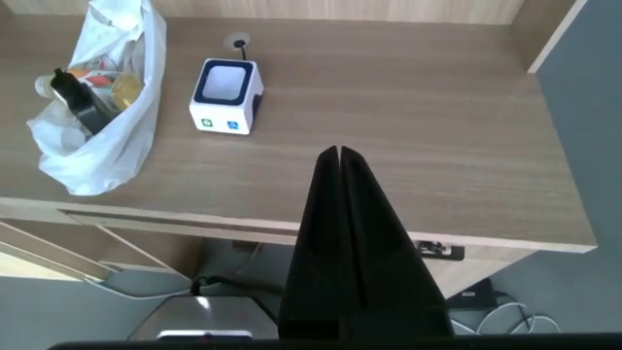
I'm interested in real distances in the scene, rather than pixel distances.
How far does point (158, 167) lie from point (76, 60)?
0.28 metres

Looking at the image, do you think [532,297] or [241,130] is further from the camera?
[532,297]

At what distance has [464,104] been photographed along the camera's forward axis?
55.9cm

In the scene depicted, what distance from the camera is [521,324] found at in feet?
3.37

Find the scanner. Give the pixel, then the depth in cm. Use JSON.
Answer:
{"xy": [225, 94], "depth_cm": 51.6}

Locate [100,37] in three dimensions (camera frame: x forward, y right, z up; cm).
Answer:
(57.8, -38.5, 25.2)

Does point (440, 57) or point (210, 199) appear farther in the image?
point (440, 57)

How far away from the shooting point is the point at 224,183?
1.633 ft

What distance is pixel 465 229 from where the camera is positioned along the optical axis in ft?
1.46

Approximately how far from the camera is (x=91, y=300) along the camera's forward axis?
1.11 meters

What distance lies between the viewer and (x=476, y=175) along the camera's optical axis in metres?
0.49

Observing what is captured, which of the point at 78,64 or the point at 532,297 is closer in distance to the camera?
the point at 78,64

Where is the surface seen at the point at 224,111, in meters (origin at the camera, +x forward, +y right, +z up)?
(0.506, -0.136, 0.100)

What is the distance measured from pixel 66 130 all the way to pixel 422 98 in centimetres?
56.3

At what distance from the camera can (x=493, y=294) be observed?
104.8cm

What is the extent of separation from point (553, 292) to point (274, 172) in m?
1.14

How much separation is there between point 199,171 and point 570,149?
5.037 ft

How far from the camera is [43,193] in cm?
49.9
